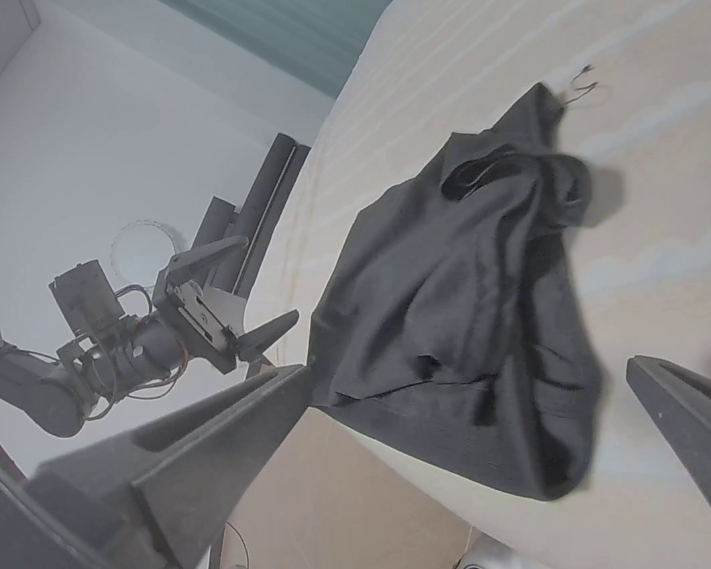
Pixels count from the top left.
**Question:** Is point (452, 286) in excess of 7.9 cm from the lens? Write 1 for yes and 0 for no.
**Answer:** 1

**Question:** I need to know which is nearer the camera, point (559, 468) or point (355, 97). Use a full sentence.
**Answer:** Between point (559, 468) and point (355, 97), the one that comes first in depth is point (559, 468).

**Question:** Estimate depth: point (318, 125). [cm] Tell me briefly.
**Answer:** Judging by eye, point (318, 125) is 255.7 cm from the camera.

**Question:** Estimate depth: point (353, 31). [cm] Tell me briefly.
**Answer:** Looking through the camera, point (353, 31) is about 180.7 cm away.

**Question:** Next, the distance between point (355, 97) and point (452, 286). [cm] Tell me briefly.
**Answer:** The 3D distance between point (355, 97) and point (452, 286) comes to 82.5 cm.

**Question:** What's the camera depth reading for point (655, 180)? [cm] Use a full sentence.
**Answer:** The distance from the camera to point (655, 180) comes out to 11.0 cm.

